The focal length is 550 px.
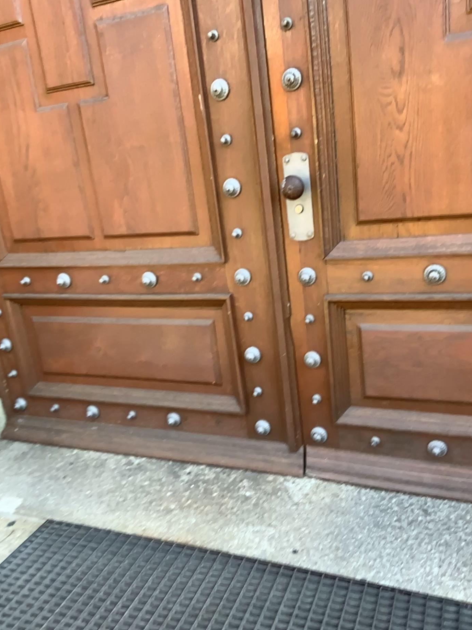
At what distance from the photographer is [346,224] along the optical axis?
5.66 ft

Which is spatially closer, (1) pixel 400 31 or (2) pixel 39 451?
(1) pixel 400 31

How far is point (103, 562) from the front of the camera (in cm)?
173

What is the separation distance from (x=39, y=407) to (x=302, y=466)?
1252mm

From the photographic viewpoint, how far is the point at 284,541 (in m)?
1.71

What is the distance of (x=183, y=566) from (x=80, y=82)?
5.35 ft

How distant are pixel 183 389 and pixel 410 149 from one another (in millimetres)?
1203

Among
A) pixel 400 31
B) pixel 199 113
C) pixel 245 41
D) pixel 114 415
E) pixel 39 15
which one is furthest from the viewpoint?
pixel 114 415

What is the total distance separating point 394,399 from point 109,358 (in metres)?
1.14

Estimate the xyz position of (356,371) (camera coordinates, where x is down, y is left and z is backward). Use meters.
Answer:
(0.19, -0.41, -1.88)

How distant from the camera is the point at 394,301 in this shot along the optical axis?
173 centimetres

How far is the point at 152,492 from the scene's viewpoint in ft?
6.67

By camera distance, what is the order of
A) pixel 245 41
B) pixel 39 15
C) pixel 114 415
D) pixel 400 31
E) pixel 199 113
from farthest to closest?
1. pixel 114 415
2. pixel 39 15
3. pixel 199 113
4. pixel 245 41
5. pixel 400 31

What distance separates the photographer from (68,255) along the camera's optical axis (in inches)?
86.3

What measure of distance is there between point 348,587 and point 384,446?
0.52 meters

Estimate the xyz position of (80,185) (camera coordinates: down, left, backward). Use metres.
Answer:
(-0.48, 0.58, -2.06)

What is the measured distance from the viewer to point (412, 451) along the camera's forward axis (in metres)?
1.86

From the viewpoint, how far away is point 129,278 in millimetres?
2104

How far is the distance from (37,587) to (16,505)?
47 cm

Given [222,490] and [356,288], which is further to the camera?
[222,490]

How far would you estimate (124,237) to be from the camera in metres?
2.06

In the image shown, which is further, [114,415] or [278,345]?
[114,415]

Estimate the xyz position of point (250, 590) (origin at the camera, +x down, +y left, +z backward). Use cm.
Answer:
(77, -4, -155)
